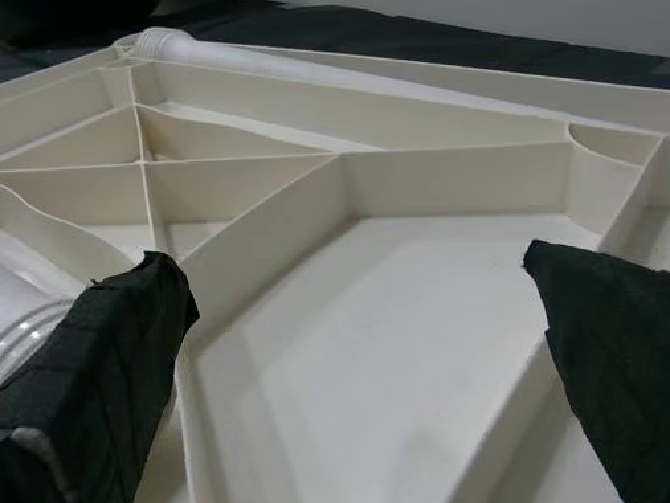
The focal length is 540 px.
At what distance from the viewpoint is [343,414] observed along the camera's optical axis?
0.548ft

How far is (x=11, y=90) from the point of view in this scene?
40.2 centimetres

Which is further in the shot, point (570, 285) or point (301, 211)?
point (301, 211)

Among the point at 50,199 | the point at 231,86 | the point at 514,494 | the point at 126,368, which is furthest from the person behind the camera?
the point at 231,86

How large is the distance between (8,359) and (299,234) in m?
0.121

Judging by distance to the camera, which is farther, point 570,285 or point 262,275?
point 262,275

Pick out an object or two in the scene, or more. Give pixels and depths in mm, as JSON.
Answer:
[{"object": "ribbed underside", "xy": [330, 228], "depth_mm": 245}]

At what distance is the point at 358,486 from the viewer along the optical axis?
14.6 cm

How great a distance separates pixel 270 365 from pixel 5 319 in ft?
0.275

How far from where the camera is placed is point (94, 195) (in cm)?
26.1

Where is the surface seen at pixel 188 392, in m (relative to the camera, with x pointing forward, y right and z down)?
(0.179, -0.048, 0.046)

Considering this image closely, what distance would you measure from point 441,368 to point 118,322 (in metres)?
0.124

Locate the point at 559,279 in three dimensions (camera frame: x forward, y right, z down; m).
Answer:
(0.091, 0.037, 0.005)

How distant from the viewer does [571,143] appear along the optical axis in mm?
220

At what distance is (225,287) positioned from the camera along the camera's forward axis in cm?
21.5

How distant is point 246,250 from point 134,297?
14.3cm

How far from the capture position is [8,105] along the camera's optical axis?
1.262 feet

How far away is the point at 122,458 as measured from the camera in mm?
73
